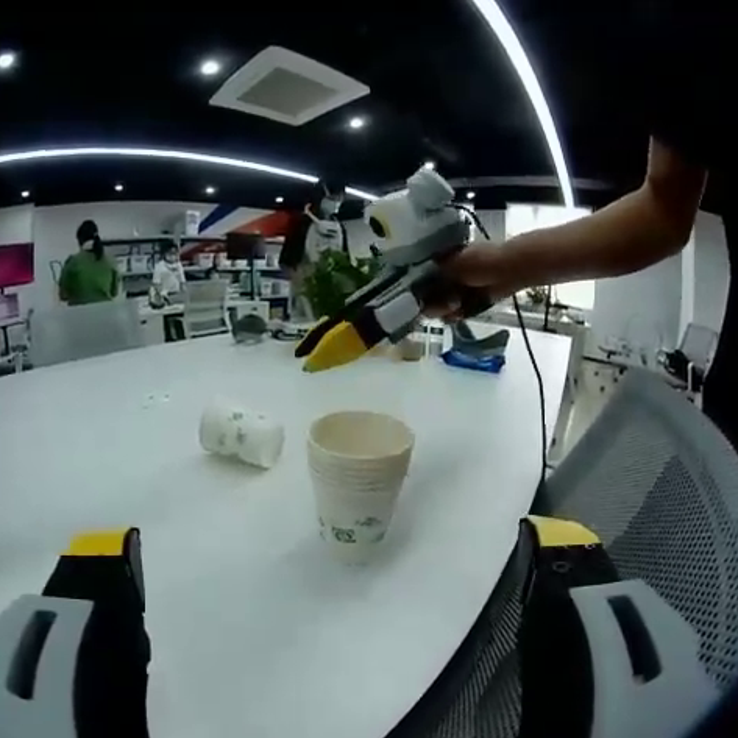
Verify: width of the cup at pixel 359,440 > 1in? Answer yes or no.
yes
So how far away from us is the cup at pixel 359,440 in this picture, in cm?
26.1
